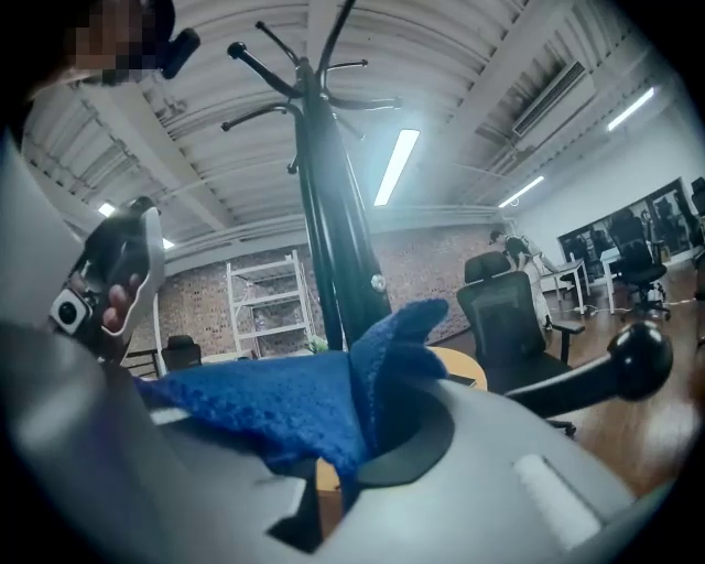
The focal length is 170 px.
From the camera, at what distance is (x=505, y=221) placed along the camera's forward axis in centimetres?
370.8

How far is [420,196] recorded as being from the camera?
274.6cm

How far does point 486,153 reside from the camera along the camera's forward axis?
2017 millimetres

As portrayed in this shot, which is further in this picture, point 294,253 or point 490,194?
point 490,194

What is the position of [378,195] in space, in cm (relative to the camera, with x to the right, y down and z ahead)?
(29.1, -108.8, 204.8)

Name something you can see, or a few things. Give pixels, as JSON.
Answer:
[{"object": "pole", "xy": [329, 242]}, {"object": "cloth", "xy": [275, 402]}]

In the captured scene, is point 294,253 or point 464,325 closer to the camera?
point 294,253

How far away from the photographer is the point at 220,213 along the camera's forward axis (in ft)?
6.71

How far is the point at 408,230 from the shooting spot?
334.2cm

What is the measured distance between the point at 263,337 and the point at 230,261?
149.1 cm

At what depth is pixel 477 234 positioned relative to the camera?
3.72m

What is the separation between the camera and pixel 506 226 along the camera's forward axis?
12.245 ft

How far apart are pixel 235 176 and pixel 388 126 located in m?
2.06

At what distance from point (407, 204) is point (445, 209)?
3.004 feet

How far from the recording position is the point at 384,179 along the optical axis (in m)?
1.74

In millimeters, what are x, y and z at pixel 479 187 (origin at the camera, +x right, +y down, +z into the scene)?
(2581, -1890, 2752)

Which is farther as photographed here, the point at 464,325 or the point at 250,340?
the point at 464,325

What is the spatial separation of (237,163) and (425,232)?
3.54 m
